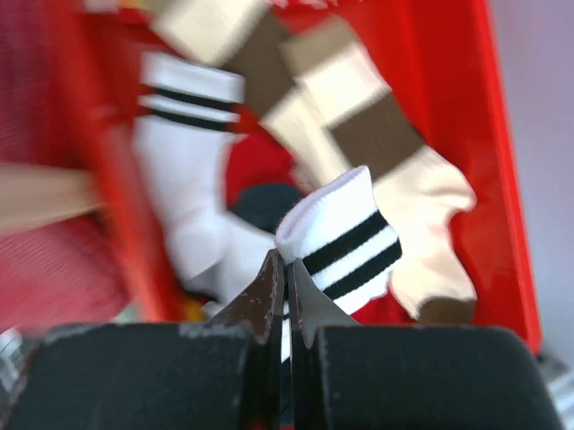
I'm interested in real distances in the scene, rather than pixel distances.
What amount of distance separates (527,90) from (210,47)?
29.3cm

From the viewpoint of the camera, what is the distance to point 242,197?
0.28 m

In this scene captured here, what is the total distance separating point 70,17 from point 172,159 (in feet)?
0.37

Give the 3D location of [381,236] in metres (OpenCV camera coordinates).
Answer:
(0.043, 0.009, 0.165)

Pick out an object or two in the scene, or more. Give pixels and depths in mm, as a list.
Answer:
- red basket (489, 134): 276 mm
- white striped sock (345, 237): 153 mm

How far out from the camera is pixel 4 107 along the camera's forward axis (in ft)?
0.60

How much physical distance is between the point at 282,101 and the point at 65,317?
23.0 cm

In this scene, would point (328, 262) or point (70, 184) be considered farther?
point (70, 184)

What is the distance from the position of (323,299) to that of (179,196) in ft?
0.71

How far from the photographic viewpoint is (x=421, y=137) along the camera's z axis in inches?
12.56

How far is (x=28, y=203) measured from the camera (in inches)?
6.09

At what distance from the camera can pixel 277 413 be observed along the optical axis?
70 mm

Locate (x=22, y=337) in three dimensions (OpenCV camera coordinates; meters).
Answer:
(-0.227, 0.101, 0.295)

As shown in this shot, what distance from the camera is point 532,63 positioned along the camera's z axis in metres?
0.33

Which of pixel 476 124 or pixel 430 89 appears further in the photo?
pixel 430 89

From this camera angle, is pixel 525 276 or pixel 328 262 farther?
pixel 525 276

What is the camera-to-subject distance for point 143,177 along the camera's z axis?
0.951 ft

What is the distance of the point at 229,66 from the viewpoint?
28.4 centimetres
